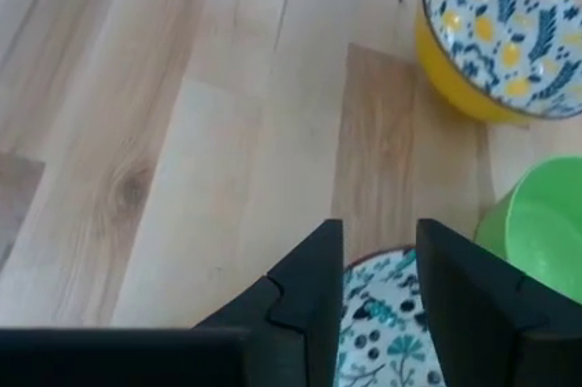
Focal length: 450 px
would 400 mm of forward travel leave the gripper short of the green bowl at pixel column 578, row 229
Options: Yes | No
No
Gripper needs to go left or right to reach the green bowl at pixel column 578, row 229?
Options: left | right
right
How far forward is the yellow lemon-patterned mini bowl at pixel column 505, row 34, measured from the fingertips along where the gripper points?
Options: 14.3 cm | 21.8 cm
21.8 cm
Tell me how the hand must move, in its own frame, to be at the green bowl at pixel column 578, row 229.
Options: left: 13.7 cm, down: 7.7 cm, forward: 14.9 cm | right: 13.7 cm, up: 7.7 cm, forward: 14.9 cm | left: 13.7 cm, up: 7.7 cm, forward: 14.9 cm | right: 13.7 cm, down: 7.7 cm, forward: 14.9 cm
right: 13.7 cm, down: 7.7 cm, forward: 14.9 cm
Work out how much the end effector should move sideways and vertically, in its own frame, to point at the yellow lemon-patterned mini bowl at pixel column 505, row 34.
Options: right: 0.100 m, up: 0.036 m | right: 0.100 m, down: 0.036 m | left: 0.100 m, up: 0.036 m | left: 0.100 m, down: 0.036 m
right: 0.100 m, up: 0.036 m
